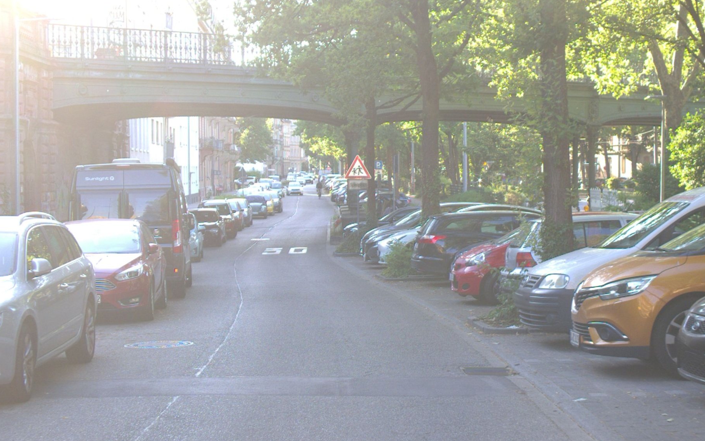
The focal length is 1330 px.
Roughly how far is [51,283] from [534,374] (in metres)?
4.49

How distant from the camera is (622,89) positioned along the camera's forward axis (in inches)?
2105

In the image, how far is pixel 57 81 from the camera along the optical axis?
43.5 m

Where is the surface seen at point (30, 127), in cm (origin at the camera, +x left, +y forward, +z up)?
(939, 3886, 267)

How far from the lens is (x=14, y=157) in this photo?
39285mm

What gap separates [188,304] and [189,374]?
10931 millimetres

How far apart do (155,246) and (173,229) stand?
13.5ft

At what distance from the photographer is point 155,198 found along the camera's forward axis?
937 inches

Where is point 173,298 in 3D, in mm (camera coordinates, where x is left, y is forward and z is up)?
(2898, 21599, -1263)

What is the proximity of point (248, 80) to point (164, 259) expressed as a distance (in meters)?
29.3

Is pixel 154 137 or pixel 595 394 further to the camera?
pixel 154 137

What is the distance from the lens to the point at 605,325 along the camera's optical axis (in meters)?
11.7

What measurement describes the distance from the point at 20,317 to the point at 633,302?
16.9 ft

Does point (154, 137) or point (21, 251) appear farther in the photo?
point (154, 137)

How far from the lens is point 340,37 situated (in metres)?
33.7

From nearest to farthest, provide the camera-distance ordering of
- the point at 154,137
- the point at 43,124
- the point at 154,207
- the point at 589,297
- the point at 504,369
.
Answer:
the point at 589,297 < the point at 504,369 < the point at 154,207 < the point at 43,124 < the point at 154,137

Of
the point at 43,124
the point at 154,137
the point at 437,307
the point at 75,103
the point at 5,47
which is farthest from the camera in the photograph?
the point at 154,137

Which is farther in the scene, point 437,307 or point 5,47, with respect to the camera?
point 5,47

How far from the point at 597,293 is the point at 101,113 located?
140ft

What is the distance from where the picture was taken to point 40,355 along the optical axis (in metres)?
10.8

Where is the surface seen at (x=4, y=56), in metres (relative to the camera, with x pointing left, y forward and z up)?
(10.17, 39.03, 4.75)

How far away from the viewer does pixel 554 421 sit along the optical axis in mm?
9665

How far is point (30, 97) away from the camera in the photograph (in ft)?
127
